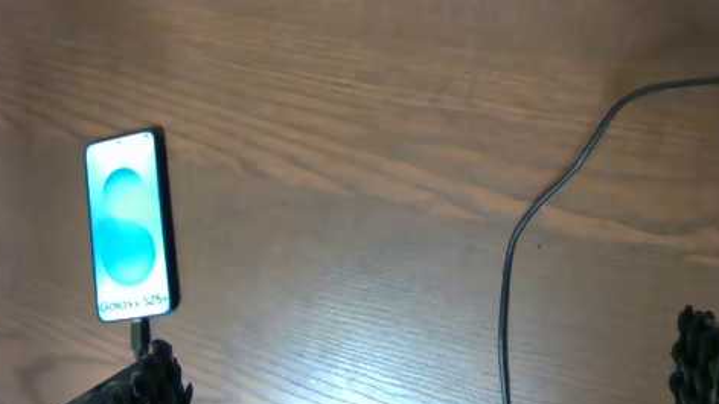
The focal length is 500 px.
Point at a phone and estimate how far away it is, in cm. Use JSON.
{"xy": [130, 205], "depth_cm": 41.9}
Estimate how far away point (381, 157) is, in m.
0.388
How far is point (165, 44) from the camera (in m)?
0.434
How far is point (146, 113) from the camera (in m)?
0.432
